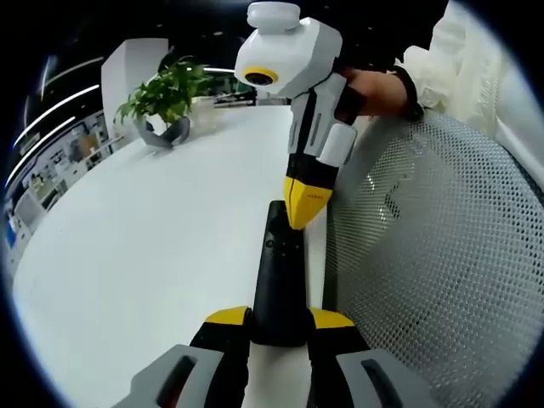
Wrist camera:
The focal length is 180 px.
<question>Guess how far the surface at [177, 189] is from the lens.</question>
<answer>About 10.3 inches.</answer>
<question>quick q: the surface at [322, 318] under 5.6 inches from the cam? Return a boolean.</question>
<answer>True</answer>
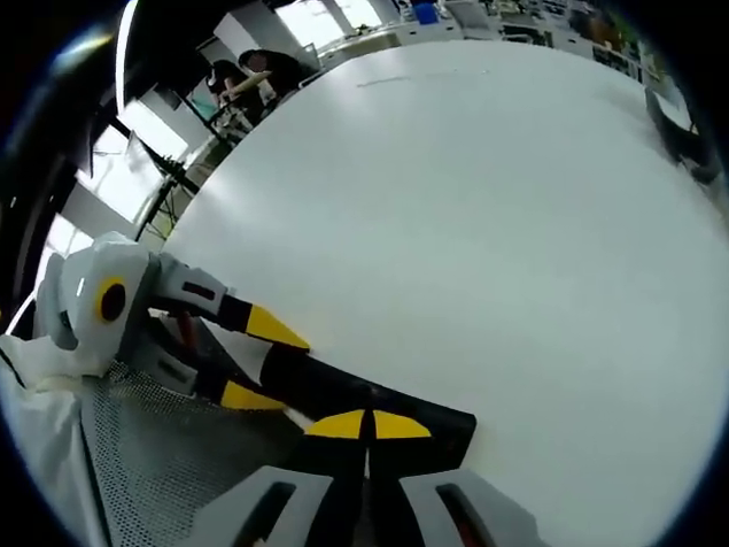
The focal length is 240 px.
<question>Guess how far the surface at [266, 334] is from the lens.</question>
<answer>About 6.0 inches.</answer>
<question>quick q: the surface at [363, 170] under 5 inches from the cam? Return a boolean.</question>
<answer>False</answer>
